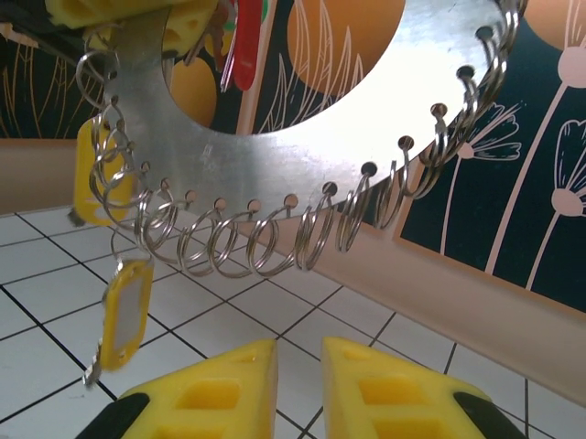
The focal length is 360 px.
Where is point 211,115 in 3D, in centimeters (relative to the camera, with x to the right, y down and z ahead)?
(-17.8, -23.7, 79.4)

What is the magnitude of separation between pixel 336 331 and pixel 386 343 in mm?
75

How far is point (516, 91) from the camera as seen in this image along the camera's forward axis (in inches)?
19.45

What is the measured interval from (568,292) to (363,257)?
30.2cm

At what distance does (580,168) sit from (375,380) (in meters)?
0.55

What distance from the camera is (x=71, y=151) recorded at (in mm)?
743

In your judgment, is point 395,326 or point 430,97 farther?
point 395,326

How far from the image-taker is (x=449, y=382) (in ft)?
0.22

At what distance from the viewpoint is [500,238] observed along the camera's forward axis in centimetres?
53.6

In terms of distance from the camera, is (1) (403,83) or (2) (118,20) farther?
(2) (118,20)

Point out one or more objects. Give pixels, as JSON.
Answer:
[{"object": "yellow tag", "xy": [124, 311]}, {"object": "keyring", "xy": [275, 155]}]

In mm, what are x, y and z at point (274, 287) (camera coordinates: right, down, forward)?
(-30, 105, 591)

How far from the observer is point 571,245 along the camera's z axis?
19.33 inches

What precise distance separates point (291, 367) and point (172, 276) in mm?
238

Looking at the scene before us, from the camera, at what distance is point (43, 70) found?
2.144 feet

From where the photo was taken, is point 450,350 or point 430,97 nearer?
point 430,97

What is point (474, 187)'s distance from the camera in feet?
1.78

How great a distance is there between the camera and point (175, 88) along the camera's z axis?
839 millimetres
